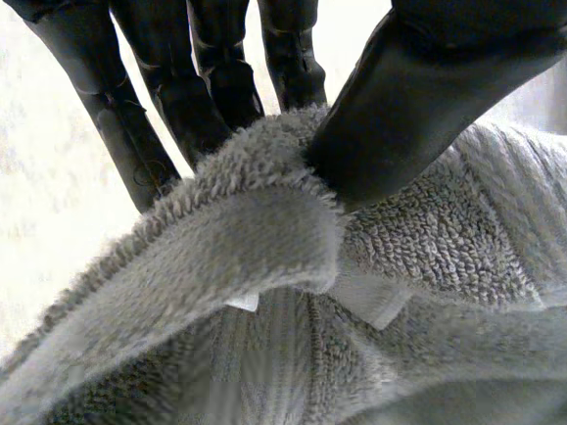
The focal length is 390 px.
The camera is separated from the surface at x=11, y=135 by 49.8 cm.
The distance from the camera to the surface at x=50, y=111 is 51.8 cm.
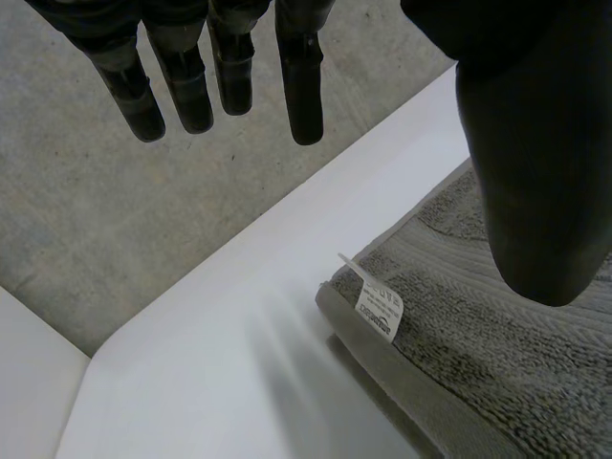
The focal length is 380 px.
The camera is separated from the surface at x=396, y=197 by 42.3 cm.
The distance from the camera to the surface at x=187, y=440 is 28.7 cm.
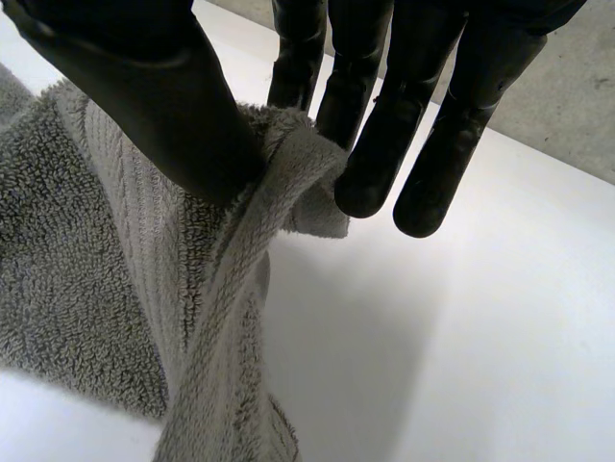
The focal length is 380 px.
The camera is separated from the surface at x=539, y=75 by 51.0 cm.
The distance from the camera to the surface at x=534, y=199 is 44.2 cm.
